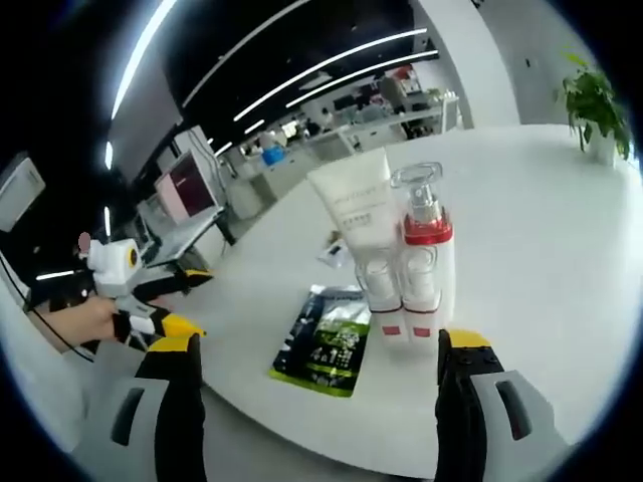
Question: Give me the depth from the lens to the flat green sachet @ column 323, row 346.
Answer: 23.8 centimetres

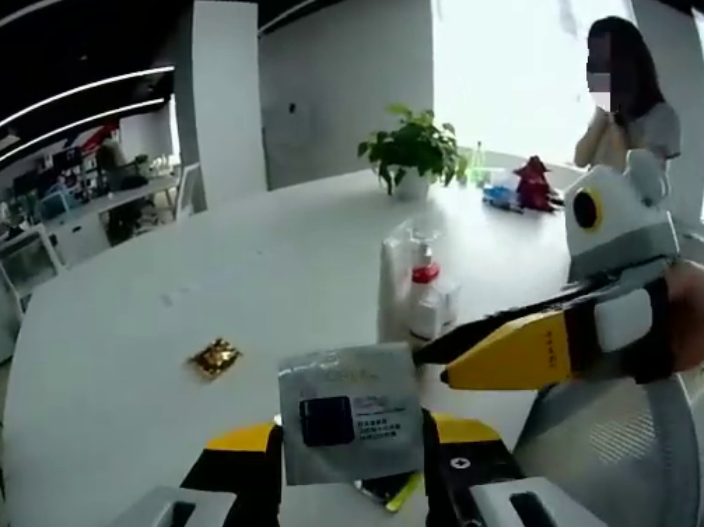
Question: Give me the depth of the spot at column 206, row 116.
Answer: 230.9 centimetres

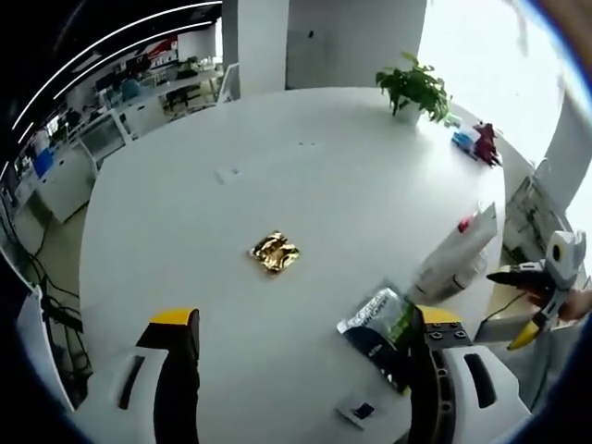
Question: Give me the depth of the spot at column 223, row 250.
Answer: 30.2 centimetres

